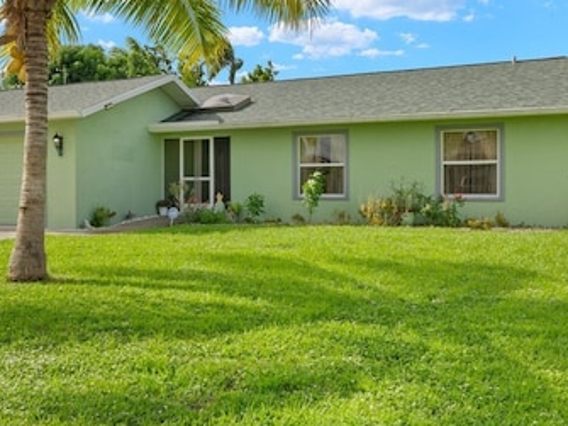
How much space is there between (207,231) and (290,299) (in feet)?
20.1

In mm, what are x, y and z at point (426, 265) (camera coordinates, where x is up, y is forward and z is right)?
(-741, 8750, 1984)

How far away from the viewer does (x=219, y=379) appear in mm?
4283

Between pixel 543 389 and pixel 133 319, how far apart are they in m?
3.53

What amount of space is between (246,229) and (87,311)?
698 cm

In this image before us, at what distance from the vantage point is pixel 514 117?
45.8 ft

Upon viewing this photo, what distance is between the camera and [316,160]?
15453mm

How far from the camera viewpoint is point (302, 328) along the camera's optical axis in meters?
5.58

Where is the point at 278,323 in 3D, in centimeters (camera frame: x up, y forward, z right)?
(-106, 575, -7)

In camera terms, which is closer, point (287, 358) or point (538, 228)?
point (287, 358)

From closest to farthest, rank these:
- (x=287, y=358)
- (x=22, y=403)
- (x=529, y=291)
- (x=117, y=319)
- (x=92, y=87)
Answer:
(x=22, y=403), (x=287, y=358), (x=117, y=319), (x=529, y=291), (x=92, y=87)

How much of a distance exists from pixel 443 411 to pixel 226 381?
145cm

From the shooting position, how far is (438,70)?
56.8 feet

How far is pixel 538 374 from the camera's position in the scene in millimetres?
4587

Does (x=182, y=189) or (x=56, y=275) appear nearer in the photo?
(x=56, y=275)

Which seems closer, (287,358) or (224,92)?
(287,358)

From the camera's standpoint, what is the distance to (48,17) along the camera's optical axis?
7339mm

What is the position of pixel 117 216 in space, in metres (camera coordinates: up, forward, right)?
(-0.09, 14.91, -4.35)

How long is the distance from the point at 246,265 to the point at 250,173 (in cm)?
736

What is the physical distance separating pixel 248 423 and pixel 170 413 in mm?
508

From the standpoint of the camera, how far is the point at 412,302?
670 cm

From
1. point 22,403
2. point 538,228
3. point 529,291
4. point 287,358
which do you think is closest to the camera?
point 22,403

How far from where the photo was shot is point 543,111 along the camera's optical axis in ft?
43.6
